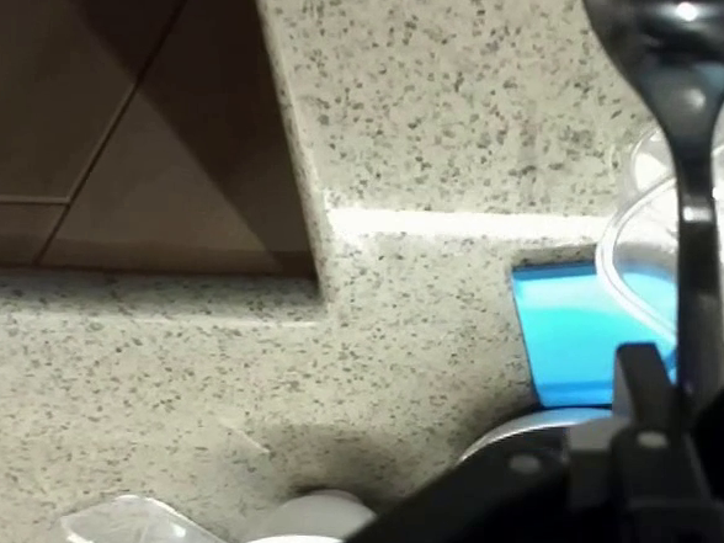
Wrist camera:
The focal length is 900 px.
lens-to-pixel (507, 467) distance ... 4.6 inches
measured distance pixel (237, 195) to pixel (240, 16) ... 9.3 inches
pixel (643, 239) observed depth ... 16.9 inches
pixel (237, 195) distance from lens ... 24.4 inches
